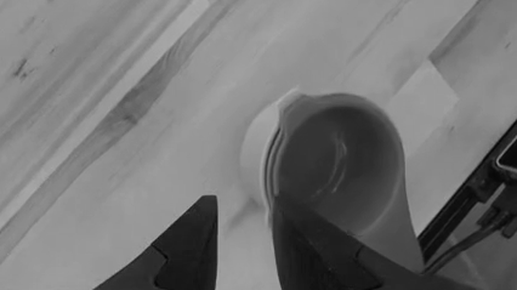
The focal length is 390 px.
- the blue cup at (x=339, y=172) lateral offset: right 0.069 m
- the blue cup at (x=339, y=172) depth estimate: 0.249 m
